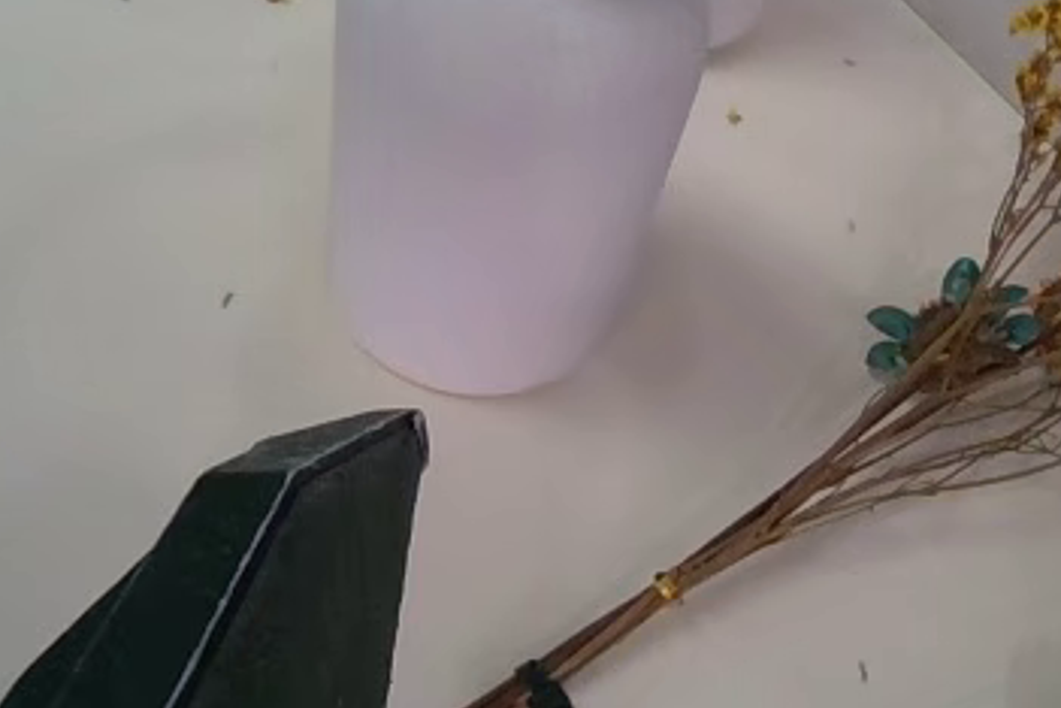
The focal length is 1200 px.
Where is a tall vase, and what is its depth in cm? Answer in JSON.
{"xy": [521, 1], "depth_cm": 21.6}
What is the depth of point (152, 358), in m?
0.283
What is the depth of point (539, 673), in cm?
25.8
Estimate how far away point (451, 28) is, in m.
0.218
